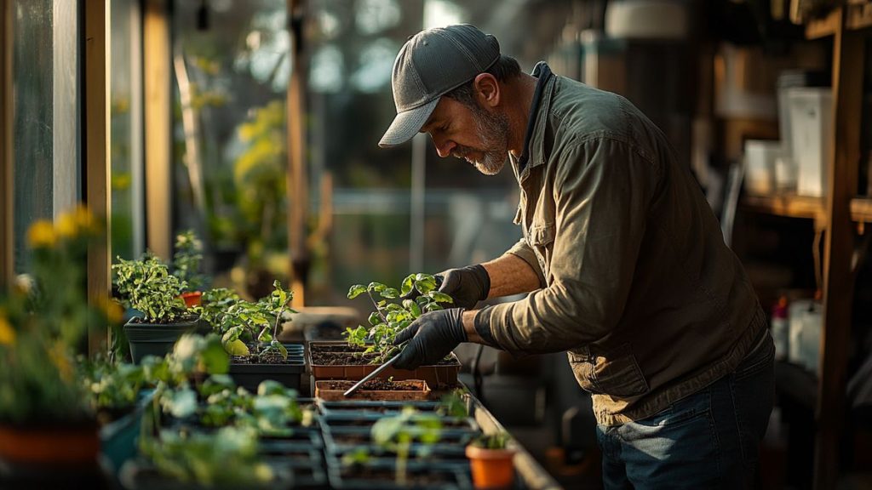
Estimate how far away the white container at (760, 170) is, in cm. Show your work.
Edge pixels: (762, 140), (762, 195)
Actual size ≈ 26.0 cm
Size in pixels = 195 - 140 = 55 px
Focal length ≈ 1070 px
Distance from the camera = focal length · actual size / size in pixels = 1070 · 26.0 / 55 = 505.8 cm
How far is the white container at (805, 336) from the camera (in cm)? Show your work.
Edge pixels: (809, 300), (807, 369)
Actual size ≈ 29.3 cm
Size in pixels = √((809 - 807)² + (369 - 300)²) = 69 px
Distance from the camera = focal length · actual size / size in pixels = 1070 · 29.3 / 69 = 454.4 cm
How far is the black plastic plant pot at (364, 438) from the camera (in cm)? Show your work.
Edge pixels: (321, 432), (479, 433)
Actual size ≈ 30.1 cm
Size in pixels = √((479 - 321)² + (433 - 432)²) = 158 px
Distance from the camera = focal length · actual size / size in pixels = 1070 · 30.1 / 158 = 203.8 cm
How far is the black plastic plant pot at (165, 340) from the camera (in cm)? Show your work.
Edge pixels: (126, 340), (199, 321)
Actual size ≈ 18.2 cm
Size in pixels = √((199 - 126)² + (340 - 321)²) = 75 px
Distance from the camera = focal length · actual size / size in pixels = 1070 · 18.2 / 75 = 259.7 cm
